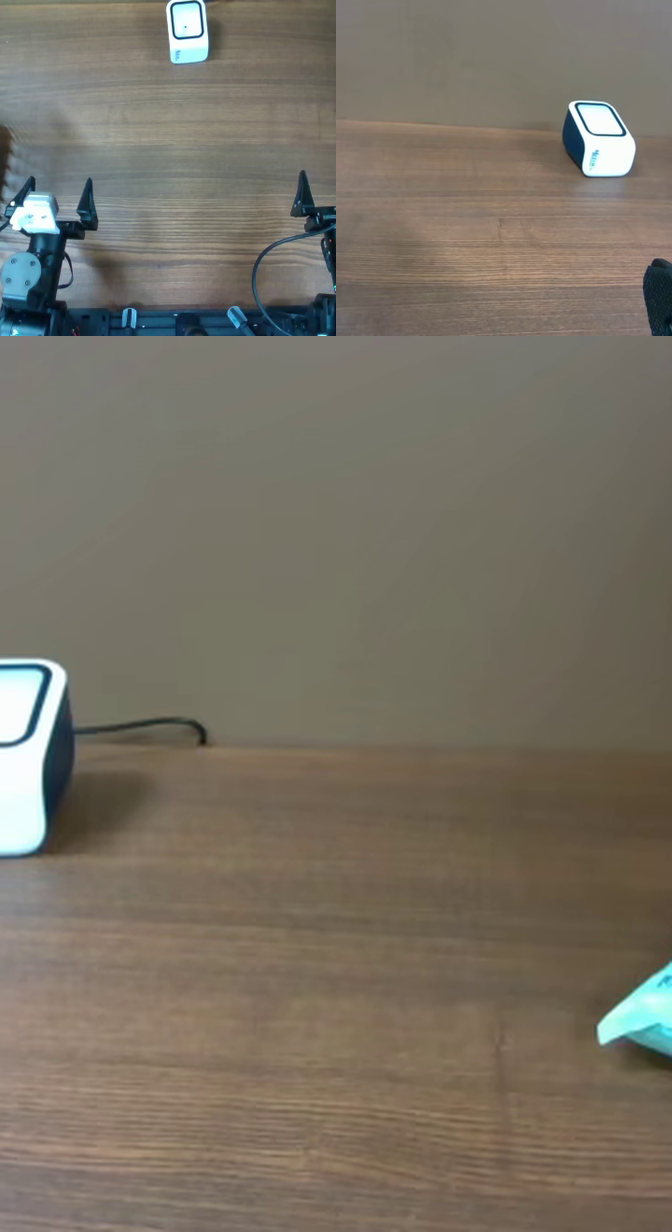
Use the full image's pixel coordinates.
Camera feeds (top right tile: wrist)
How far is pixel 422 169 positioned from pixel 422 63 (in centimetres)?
20.9

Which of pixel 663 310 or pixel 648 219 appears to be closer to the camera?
pixel 663 310

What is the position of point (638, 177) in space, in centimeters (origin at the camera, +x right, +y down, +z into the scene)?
(22.2, 1.5, 53.1)

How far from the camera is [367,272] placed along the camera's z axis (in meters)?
0.294

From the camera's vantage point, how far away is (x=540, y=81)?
0.598 m

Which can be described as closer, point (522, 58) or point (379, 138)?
point (379, 138)

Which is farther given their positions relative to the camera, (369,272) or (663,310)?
(369,272)

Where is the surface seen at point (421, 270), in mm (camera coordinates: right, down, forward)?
(-82, 102, 306)

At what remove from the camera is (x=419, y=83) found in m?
0.570

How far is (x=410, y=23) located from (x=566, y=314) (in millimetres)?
490

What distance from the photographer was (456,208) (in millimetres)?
398

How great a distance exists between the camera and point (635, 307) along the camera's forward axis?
30.3 cm

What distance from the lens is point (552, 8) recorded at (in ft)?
1.746

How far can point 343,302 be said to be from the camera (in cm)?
26.3

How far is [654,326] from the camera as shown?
0.294 ft

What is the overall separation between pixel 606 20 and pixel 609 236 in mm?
384

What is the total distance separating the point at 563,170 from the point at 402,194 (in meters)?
0.259
